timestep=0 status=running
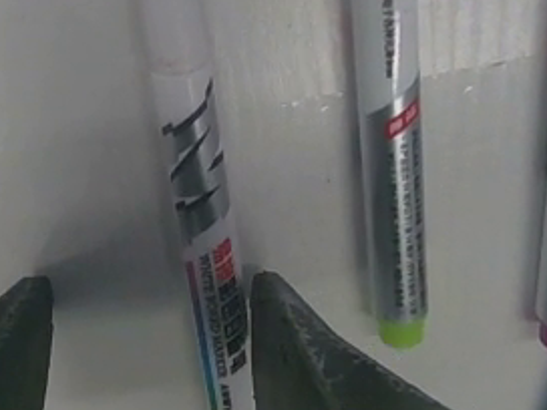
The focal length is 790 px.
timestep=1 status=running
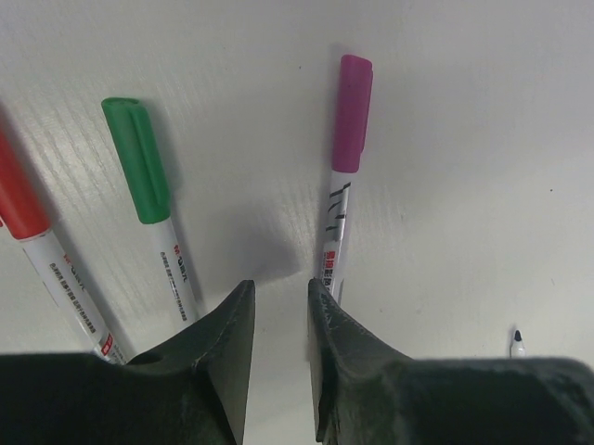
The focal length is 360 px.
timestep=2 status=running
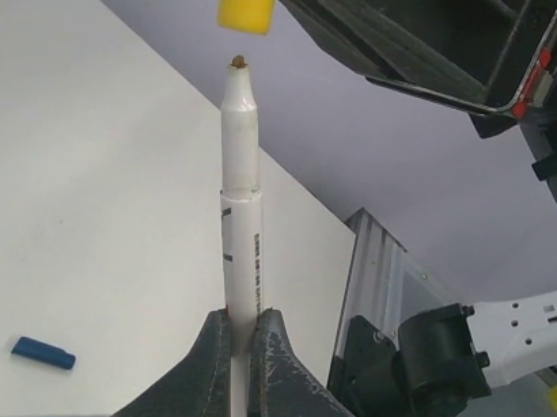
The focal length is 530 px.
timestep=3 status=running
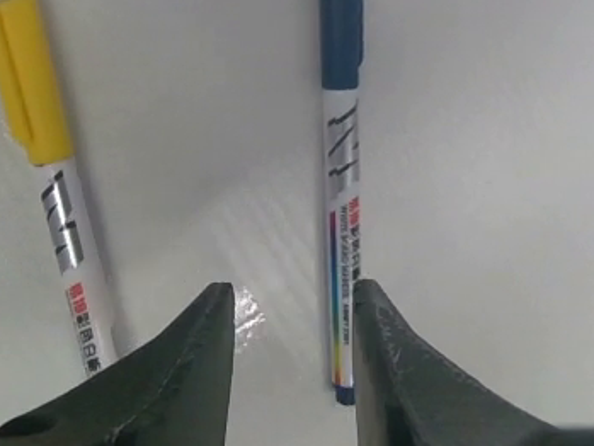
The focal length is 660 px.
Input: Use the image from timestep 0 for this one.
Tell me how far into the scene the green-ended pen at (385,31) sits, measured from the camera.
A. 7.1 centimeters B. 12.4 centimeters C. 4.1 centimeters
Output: B.
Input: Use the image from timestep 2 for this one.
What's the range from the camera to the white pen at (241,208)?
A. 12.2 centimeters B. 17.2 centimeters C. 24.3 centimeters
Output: A.
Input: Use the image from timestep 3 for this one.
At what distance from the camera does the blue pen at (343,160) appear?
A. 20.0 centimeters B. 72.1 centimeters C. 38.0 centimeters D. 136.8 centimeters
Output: A.
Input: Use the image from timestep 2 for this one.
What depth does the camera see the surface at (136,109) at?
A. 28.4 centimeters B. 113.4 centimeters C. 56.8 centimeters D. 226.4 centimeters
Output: C.
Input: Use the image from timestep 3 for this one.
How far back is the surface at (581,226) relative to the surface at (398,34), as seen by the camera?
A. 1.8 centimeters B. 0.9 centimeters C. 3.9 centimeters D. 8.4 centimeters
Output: C.
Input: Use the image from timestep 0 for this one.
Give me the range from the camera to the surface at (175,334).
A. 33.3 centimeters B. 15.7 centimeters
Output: B.
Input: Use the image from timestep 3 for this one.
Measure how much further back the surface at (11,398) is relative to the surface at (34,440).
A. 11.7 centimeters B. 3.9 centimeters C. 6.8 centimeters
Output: A.
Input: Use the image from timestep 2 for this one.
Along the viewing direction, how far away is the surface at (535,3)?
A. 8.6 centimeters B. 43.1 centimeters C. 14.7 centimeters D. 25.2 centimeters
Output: C.
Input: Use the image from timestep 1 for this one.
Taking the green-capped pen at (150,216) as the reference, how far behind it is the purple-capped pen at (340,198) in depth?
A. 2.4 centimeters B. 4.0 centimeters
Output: A.
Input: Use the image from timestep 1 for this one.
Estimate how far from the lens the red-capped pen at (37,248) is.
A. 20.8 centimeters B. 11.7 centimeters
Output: B.
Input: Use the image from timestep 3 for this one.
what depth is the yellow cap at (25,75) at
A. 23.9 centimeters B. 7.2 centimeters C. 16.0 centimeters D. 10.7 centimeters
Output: C.
